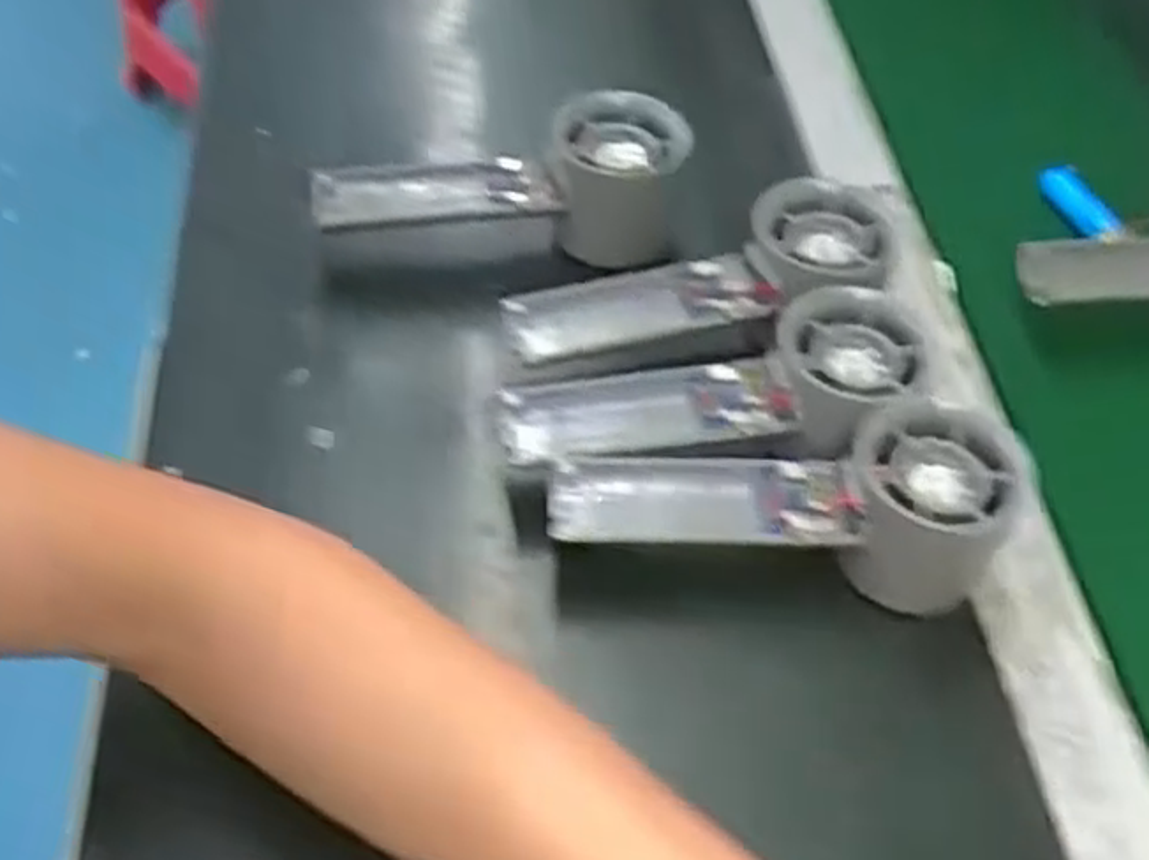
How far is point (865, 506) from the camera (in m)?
0.398
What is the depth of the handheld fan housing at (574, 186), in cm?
53.4
